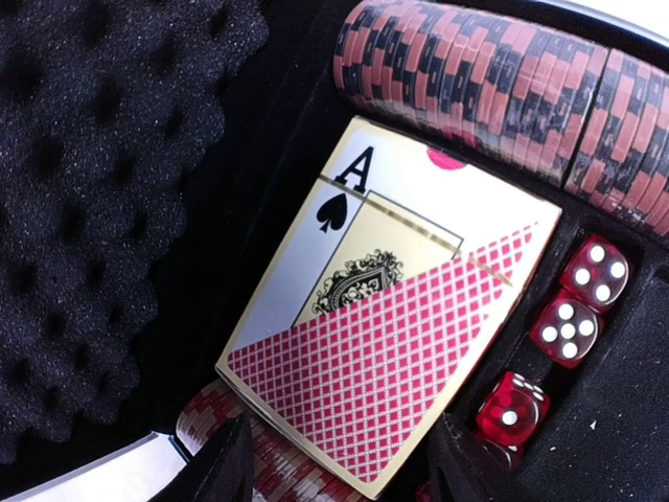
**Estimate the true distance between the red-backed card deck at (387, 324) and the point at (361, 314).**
0.8 cm.

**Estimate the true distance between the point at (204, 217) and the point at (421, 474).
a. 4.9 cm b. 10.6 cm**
b

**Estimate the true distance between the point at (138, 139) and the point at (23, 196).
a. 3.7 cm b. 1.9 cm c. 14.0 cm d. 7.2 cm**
a

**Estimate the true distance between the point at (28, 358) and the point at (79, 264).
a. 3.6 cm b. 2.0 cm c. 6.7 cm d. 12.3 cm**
a

